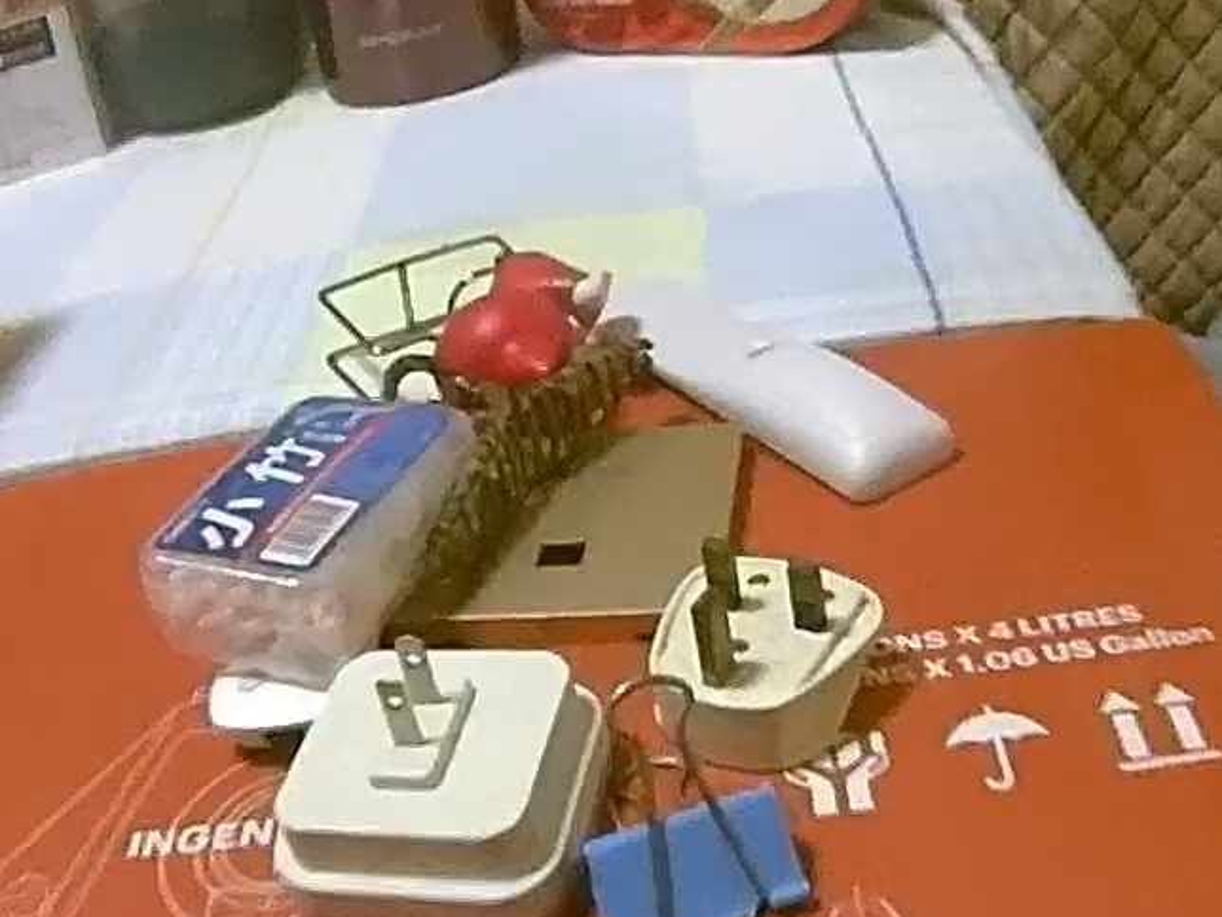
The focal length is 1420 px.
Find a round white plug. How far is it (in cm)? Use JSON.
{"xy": [763, 661], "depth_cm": 31.2}
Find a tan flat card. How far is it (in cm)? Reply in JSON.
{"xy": [627, 547], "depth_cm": 36.8}
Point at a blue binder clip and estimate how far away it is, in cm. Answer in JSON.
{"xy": [693, 874], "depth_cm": 28.1}
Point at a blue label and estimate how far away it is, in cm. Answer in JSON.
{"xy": [308, 538], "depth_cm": 32.2}
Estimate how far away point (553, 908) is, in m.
0.283
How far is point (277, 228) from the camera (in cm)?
58.3
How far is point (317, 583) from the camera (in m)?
0.315
